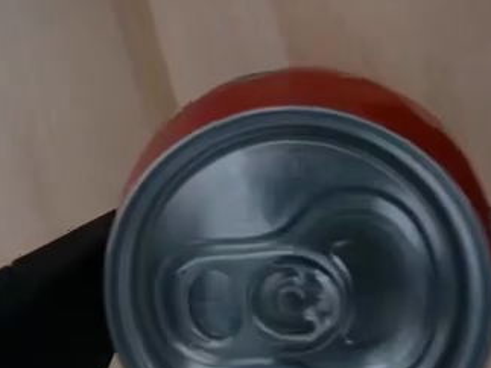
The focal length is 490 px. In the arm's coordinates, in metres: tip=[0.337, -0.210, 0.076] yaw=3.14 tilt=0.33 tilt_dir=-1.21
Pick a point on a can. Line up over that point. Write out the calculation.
Can: pixel (300, 276)
Going straight down, the gripper lands at: (312, 230)
Error right in the image ≈ 0.000 m
Error up in the image ≈ 0.001 m
Image right, in the arm's axes = (cos(yaw), sin(yaw)) = (cos(3.14), sin(3.14)) = (-1.000, 0.002)
Image up, in the arm's axes = (-sin(yaw), cos(yaw)) = (-0.002, -1.000)
Move = error right · image right + error up · image up = 0.000 · (-1.000, 0.002) + 0.001 · (-0.002, -1.000) = (0.000, -0.001) m
Target = tip + move = (0.337, -0.210) + (0.000, -0.001) = (0.337, -0.211) m
Length of the move = √(0.000² + (-0.001)²) = 0.001 m
Already lined up (within 0.02 m)? 0.001 < 0.02, so yes
